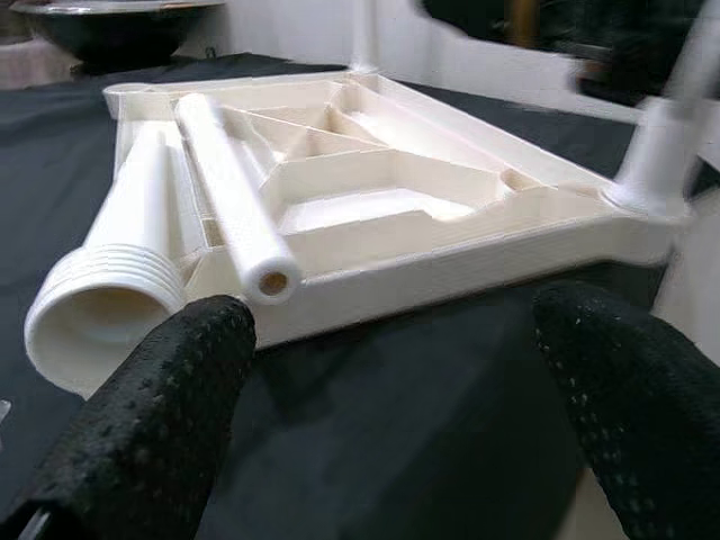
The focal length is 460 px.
Looking through the camera, the spot at pixel (293, 375) is about 22 centimeters away.
Of the spot at pixel (209, 483) and the spot at pixel (567, 185), the one with the larger depth is the spot at pixel (567, 185).
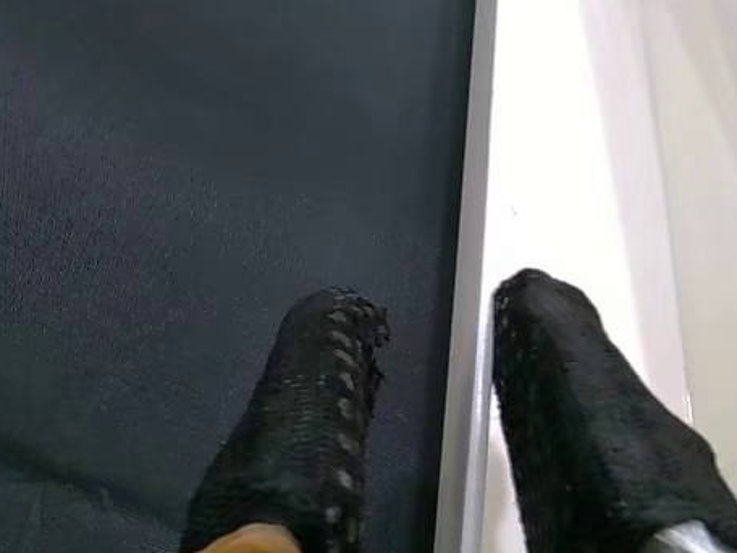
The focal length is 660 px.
Looking through the camera, the spot at pixel (159, 275) is about 15 centimeters away.
Of the spot at pixel (398, 5) and the spot at pixel (561, 128), the one with the larger depth is the spot at pixel (398, 5).
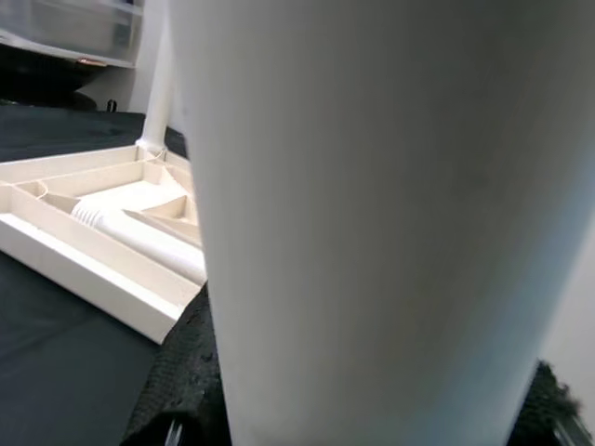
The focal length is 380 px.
Looking through the camera, the spot at pixel (69, 114) is about 75 centimeters away.
Of the spot at pixel (485, 144) and the spot at pixel (139, 182), the one with the larger depth is the spot at pixel (139, 182).
